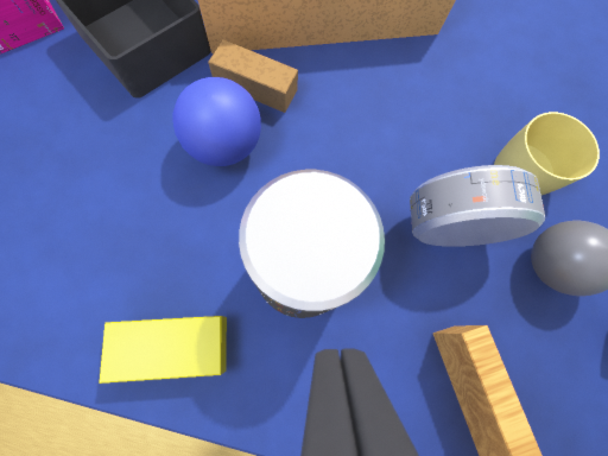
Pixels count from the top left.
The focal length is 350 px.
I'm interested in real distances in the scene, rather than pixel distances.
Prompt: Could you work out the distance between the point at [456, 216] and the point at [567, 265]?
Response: 98 millimetres

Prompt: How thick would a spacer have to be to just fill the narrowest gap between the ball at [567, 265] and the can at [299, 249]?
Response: 140 millimetres

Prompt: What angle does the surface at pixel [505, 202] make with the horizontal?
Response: 4 degrees

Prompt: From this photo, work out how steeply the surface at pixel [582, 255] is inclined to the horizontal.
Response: 35 degrees

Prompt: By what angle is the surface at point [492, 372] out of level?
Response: 0 degrees

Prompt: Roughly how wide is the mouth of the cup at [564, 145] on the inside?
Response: 56 millimetres

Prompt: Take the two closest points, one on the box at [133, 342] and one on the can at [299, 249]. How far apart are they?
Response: 31 millimetres

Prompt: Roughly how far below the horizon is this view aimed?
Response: 73 degrees

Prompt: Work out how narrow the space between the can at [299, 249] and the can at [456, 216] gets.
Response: 46 millimetres

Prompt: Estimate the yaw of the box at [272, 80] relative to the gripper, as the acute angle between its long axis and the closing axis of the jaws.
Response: 24 degrees

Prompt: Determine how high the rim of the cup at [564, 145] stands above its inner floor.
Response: 42 millimetres

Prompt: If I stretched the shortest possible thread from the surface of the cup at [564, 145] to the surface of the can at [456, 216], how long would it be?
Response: 23 millimetres

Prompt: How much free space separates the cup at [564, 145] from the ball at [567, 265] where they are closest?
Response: 28 millimetres

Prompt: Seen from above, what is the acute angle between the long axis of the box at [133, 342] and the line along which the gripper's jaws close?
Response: 3 degrees

